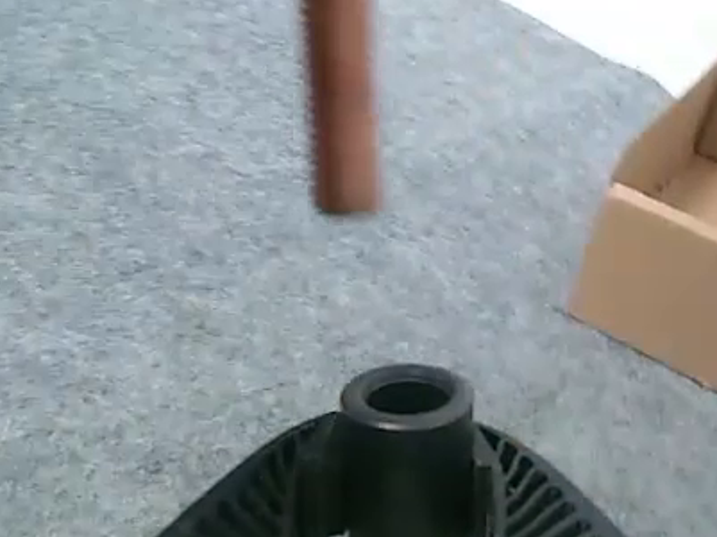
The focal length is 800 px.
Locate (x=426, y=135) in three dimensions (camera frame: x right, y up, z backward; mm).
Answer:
(37, 73, -441)

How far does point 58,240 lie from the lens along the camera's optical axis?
0.350 metres

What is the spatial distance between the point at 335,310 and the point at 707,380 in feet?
0.511

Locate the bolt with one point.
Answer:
[335,45]

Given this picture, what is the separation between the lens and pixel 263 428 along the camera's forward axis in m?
0.286

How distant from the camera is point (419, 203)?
0.394m

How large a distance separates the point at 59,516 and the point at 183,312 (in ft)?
0.305

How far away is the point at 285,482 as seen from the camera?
0.112m

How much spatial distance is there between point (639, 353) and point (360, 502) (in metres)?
0.242

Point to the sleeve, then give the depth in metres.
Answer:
(406,494), 0.116 metres

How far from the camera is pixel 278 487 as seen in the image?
0.111 metres

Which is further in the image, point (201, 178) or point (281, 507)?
point (201, 178)

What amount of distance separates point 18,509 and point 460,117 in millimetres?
304

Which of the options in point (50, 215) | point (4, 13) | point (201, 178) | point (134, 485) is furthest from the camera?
point (4, 13)

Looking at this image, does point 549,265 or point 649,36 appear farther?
point 649,36

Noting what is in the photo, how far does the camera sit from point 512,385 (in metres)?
0.310

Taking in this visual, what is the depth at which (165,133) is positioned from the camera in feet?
1.365

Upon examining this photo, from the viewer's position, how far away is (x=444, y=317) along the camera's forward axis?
33.5 centimetres

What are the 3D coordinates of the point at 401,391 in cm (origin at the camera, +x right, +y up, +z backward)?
(0.7, -1.9, -12.7)
